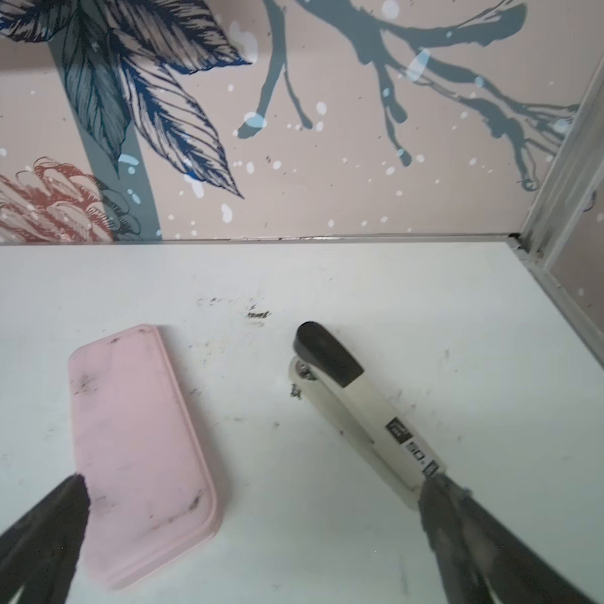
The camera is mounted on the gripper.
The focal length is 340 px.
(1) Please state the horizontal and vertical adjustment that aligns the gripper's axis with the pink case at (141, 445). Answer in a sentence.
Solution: To line the gripper up with the pink case at (141, 445) in its own frame, it should move 0.087 m to the left and 0.127 m down.
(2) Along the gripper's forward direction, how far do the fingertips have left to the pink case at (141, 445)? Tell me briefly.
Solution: 0.125 m or so.
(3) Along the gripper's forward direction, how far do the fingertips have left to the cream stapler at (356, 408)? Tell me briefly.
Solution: 0.134 m or so.
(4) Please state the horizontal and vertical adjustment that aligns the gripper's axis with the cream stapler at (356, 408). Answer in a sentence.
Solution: You'd move 0.078 m to the right and 0.101 m down.
